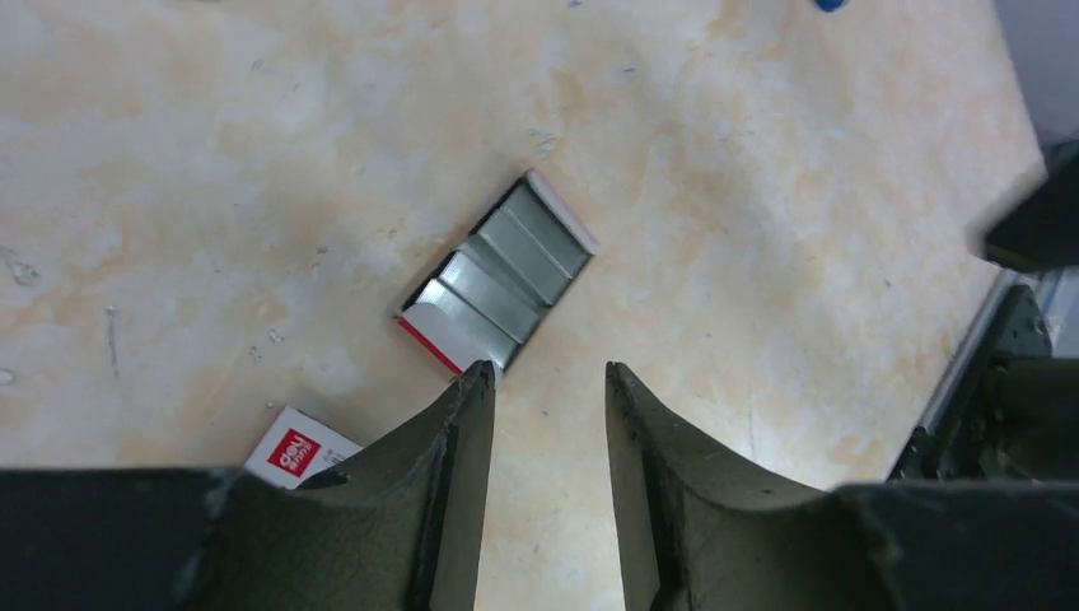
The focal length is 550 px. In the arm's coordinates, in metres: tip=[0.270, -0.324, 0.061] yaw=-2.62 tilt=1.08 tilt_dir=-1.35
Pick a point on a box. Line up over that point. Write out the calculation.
Box: pixel (302, 448)
Spot straight below the gripper: (483, 377)
Gap right in the picture ≈ -0.058 m
Gap up in the picture ≈ -0.019 m
Picture right, in the arm's axes = (cos(yaw), sin(yaw)) = (cos(-2.62), sin(-2.62)) = (-0.867, -0.498)
Picture up, in the arm's axes = (-sin(yaw), cos(yaw)) = (0.498, -0.867)
Move = gap right * picture right + gap up * picture up = -0.058 * (-0.867, -0.498) + (-0.019) * (0.498, -0.867) = (0.041, 0.045) m
New position = tip + move = (0.270, -0.324) + (0.041, 0.045) = (0.311, -0.279) m
Length of the move = sqrt(0.041^2 + 0.045^2) = 0.061 m
Lined up to begin with (within 0.02 m)? 0.061 >= 0.02, so no
